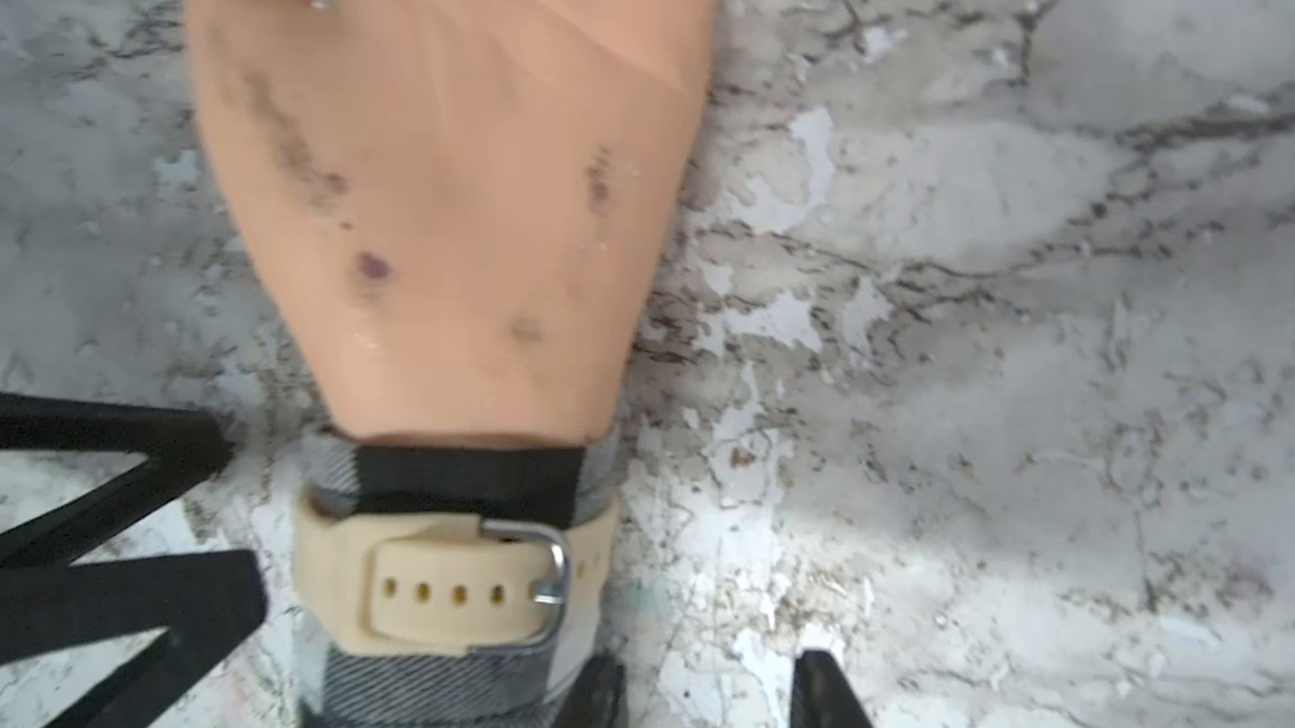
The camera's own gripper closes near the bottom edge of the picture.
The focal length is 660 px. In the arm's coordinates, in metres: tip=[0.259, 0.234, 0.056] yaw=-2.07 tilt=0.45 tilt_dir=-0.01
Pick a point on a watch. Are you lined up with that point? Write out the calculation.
Watch: pixel (455, 585)
Spot straight below the gripper: (744, 552)
Error right in the picture ~ -0.041 m
Error up in the picture ~ 0.009 m, after correcting for the viewing angle (in raw pixels, the point is below the landing spot)
Picture right, in the arm's axes = (cos(yaw), sin(yaw)) = (cos(-2.07), sin(-2.07)) = (-0.479, -0.878)
Picture up, in the arm's axes = (-sin(yaw), cos(yaw)) = (0.878, -0.479)
Move = error right * picture right + error up * picture up = -0.041 * (-0.479, -0.878) + 0.009 * (0.878, -0.479) = (0.028, 0.032) m
Target = tip + move = (0.259, 0.234) + (0.028, 0.032) = (0.287, 0.266) m
Length of the move = sqrt(0.028**2 + 0.032**2) = 0.043 m
Lined up (within 0.02 m)? 0.043 >= 0.02, so no
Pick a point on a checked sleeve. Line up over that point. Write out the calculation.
Checked sleeve: pixel (446, 686)
Spot straight below the gripper: (744, 552)
Error right in the picture ~ -0.043 m
Error up in the picture ~ -0.007 m
Picture right, in the arm's axes = (cos(yaw), sin(yaw)) = (cos(-2.07), sin(-2.07)) = (-0.479, -0.878)
Picture up, in the arm's axes = (-sin(yaw), cos(yaw)) = (0.878, -0.479)
Move = error right * picture right + error up * picture up = -0.043 * (-0.479, -0.878) + (-0.007) * (0.878, -0.479) = (0.014, 0.041) m
Target = tip + move = (0.259, 0.234) + (0.014, 0.041) = (0.273, 0.275) m
Length of the move = sqrt(0.014**2 + 0.041**2) = 0.043 m
Lined up to begin with (within 0.02 m)? 0.043 >= 0.02, so no
